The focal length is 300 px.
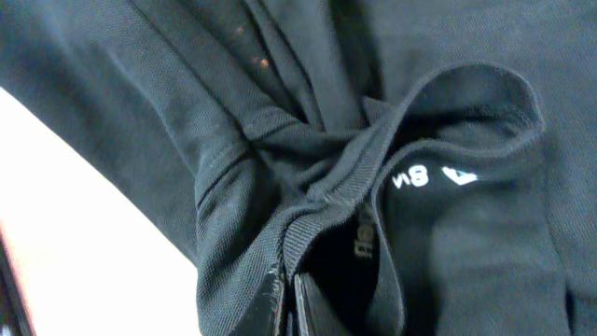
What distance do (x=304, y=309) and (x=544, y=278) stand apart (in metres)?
0.101

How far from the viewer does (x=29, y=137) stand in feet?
1.072

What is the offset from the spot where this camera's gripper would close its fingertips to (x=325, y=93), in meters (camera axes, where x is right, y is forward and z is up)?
(0.014, 0.051, 0.070)

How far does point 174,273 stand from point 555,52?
241 millimetres

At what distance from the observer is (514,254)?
11.3cm

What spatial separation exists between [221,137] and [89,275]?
23.1cm

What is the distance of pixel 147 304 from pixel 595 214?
26.5 centimetres

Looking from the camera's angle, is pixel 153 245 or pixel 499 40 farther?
pixel 153 245

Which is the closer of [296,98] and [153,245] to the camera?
[296,98]

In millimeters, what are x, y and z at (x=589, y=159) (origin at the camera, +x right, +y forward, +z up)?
(107, 109, 3)

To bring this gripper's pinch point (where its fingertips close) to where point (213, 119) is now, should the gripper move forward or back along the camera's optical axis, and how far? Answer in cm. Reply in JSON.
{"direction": "forward", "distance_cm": 4.1}

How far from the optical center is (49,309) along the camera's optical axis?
302 mm

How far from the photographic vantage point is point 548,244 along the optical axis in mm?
111

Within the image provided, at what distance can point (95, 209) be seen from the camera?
26.4cm

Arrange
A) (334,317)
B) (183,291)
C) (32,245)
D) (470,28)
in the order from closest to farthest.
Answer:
(334,317)
(470,28)
(183,291)
(32,245)

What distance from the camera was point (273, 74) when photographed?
0.501ft

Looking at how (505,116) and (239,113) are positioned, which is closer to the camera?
(505,116)

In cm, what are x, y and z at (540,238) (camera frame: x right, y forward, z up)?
(9.2, 11.3, -2.7)

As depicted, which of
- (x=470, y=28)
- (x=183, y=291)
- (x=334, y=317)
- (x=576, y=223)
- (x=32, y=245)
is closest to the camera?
(x=334, y=317)

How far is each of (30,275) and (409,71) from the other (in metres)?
0.416

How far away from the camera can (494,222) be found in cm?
11.8

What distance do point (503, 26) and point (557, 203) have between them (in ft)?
0.240

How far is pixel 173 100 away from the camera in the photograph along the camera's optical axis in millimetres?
136

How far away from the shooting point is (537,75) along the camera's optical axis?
0.117 meters

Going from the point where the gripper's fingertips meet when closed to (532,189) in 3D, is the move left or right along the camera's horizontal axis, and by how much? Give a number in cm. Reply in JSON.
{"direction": "right", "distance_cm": 9.1}

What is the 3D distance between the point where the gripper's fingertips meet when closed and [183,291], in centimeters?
14.8

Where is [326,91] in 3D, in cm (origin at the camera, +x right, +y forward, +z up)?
(1.5, 14.5, 3.7)
